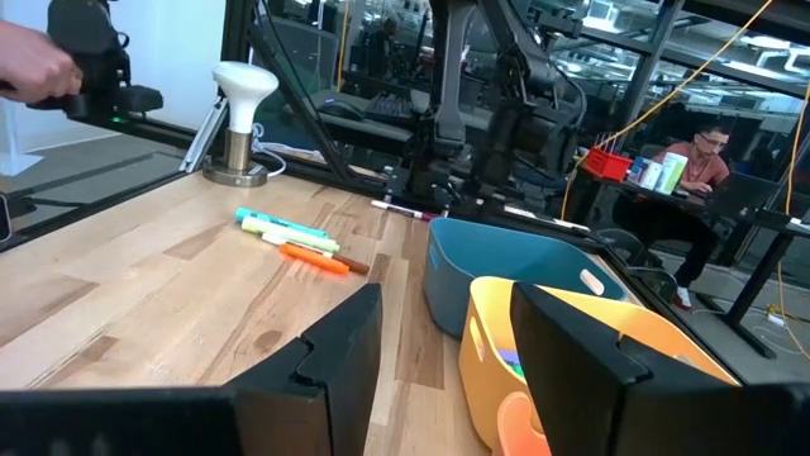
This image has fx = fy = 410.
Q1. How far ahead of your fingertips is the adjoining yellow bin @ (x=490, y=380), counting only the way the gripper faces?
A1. The forward distance from the fingertips along the gripper's pointing direction to the adjoining yellow bin @ (x=490, y=380) is 13 centimeters.

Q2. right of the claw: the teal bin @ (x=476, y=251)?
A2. yes

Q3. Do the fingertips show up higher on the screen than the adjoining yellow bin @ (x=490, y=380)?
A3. Yes.

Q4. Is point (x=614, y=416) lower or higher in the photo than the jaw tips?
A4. Point (x=614, y=416) is lower in the photo.

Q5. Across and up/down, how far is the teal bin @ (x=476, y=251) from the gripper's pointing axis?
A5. To center the teal bin @ (x=476, y=251) on the tool axis, the gripper moves 7 centimeters to the right and 15 centimeters down.

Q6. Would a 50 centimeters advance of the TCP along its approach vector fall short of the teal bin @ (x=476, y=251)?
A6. no

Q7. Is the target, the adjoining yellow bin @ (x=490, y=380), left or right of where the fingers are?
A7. To grasp the adjoining yellow bin @ (x=490, y=380), the jaws have to slide right.

